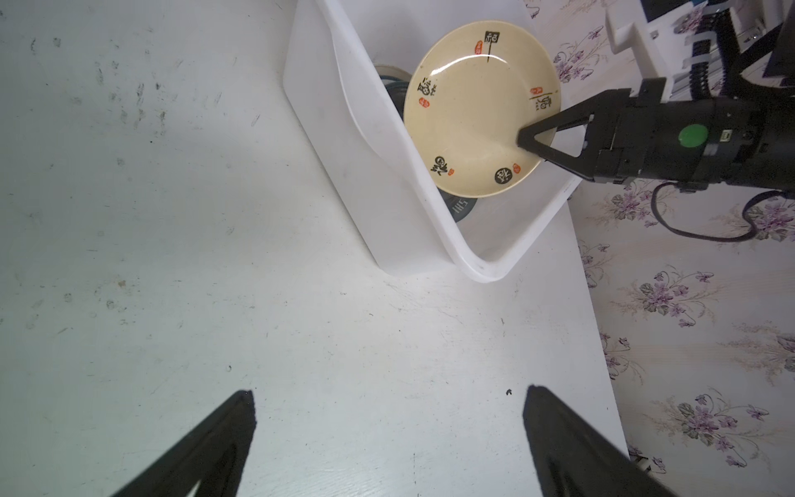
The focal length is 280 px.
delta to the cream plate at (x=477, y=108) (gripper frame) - Right: 3.7 inches, then up: 3.0 inches, then forward: 10.2 inches.
